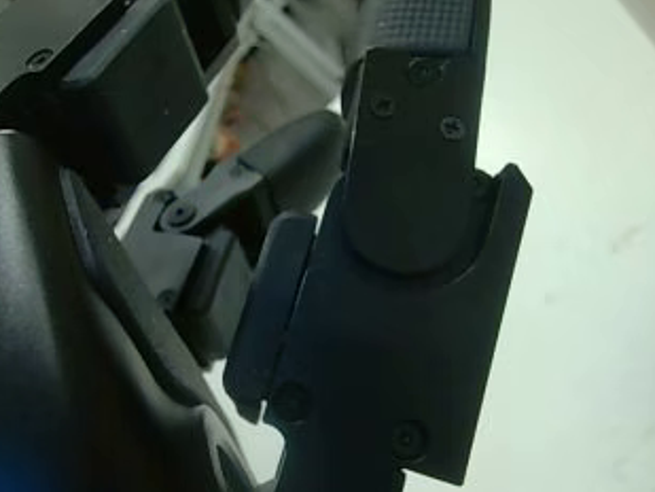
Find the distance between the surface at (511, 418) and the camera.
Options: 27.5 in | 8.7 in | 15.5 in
8.7 in
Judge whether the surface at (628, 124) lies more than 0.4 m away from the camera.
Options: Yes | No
No
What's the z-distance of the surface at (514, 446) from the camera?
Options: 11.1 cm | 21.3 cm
21.3 cm
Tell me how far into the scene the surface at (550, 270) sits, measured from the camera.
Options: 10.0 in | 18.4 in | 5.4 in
10.0 in
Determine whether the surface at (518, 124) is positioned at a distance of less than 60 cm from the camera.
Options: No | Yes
Yes
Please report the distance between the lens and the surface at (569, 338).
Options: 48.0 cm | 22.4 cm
22.4 cm
